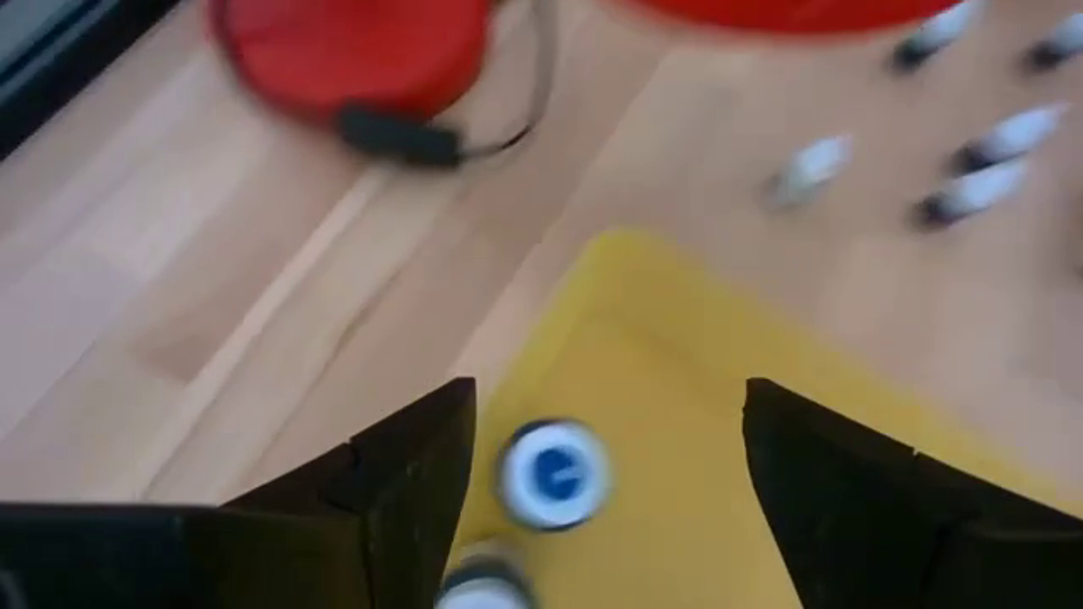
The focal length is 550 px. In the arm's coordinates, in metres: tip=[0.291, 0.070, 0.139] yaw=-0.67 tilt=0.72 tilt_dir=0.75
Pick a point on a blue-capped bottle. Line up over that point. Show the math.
Blue-capped bottle: at (554, 474)
Going straight down, the gripper lands at: (562, 437)
Gap right in the image ~ -0.002 m
Gap up in the image ~ -0.010 m
Image right, in the arm's axes = (cos(yaw), sin(yaw)) = (cos(-0.67), sin(-0.67)) = (0.784, -0.621)
Image up, in the arm's axes = (-sin(yaw), cos(yaw)) = (0.621, 0.784)
Move = gap right * image right + gap up * image up = -0.002 * (0.784, -0.621) + (-0.010) * (0.621, 0.784) = (-0.008, -0.007) m
Target = tip + move = (0.291, 0.070) + (-0.008, -0.007) = (0.283, 0.063) m
Length of the move = sqrt((-0.008)**2 + (-0.007)**2) = 0.011 m
Lined up to begin with (within 0.02 m)? 0.011 < 0.02, so yes
